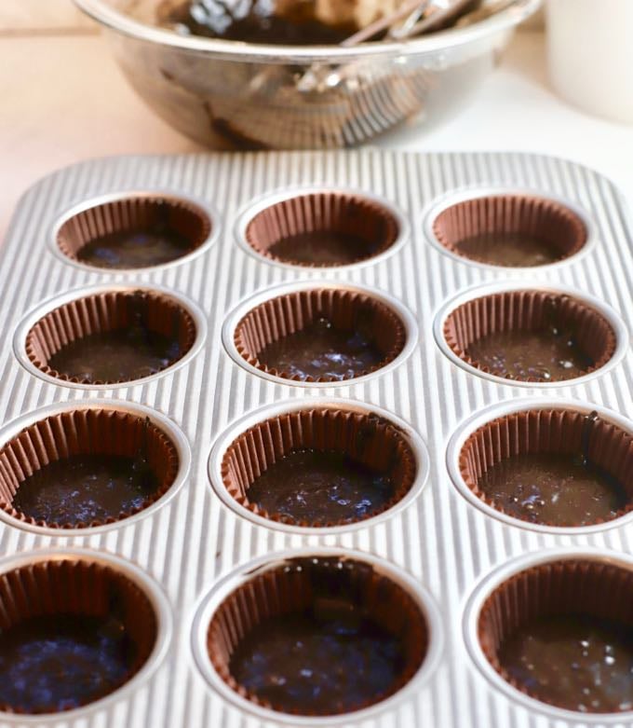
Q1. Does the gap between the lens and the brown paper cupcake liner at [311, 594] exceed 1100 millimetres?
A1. No.

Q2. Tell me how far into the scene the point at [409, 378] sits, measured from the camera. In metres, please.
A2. 0.605 metres.

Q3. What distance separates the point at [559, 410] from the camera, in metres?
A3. 0.596 metres.

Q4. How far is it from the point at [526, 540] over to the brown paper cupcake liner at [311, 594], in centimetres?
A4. 7.0 centimetres.

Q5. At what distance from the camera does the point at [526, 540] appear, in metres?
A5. 0.534 metres.

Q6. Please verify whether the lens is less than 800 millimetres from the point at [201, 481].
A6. Yes.

